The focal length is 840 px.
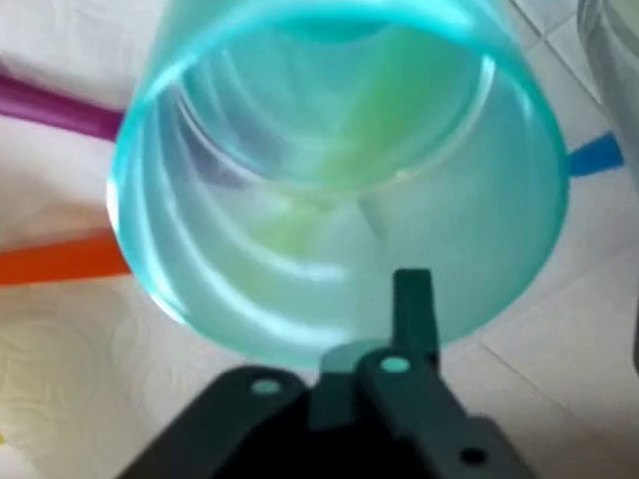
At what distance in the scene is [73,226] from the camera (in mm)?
332

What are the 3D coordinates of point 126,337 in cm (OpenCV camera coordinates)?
(-8.1, 4.2, 36.4)

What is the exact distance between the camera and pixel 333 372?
0.436ft

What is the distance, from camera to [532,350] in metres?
0.398

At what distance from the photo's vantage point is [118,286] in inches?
13.81

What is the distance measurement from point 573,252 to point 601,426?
5.31 inches

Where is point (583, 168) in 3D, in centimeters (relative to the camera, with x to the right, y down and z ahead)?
(10.4, -2.8, 32.7)

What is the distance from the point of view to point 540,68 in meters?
0.297

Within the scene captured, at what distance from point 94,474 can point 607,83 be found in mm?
275

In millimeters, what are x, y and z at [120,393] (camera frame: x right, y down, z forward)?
(-86, 67, 376)

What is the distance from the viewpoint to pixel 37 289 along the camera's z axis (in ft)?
1.100

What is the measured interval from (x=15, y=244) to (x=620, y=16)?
0.757 feet

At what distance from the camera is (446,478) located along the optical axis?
0.092m

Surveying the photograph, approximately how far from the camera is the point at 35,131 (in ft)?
1.003

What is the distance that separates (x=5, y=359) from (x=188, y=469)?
0.261 m

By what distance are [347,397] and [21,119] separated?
0.693 feet

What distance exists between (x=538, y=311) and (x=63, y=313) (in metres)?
0.204

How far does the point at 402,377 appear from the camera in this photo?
0.122 m
